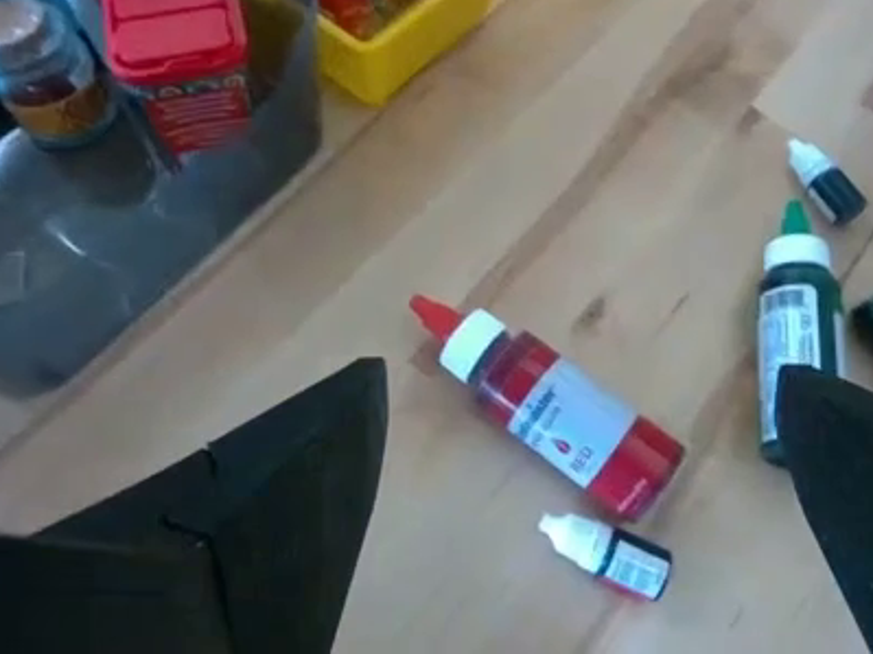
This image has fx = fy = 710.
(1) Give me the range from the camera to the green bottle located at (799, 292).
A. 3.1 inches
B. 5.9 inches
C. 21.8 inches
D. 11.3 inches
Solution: D.
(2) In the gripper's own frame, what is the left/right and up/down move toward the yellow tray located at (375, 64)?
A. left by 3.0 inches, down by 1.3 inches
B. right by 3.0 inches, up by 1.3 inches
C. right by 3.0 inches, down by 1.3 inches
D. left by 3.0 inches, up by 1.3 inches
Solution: D.
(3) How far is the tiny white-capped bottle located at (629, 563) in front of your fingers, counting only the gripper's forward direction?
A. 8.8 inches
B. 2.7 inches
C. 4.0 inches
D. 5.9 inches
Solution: C.
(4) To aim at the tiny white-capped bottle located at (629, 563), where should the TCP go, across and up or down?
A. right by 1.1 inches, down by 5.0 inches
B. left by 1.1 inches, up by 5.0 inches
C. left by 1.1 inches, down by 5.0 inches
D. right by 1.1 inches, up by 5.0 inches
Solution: A.
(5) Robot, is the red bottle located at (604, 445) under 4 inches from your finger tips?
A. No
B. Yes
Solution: A.
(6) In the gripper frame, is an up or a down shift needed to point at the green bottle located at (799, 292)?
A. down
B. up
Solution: A.
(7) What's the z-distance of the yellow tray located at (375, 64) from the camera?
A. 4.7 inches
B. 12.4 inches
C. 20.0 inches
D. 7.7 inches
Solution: B.
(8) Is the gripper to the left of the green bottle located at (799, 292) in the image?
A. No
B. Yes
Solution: B.
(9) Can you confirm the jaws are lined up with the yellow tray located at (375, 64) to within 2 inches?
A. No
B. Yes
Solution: A.
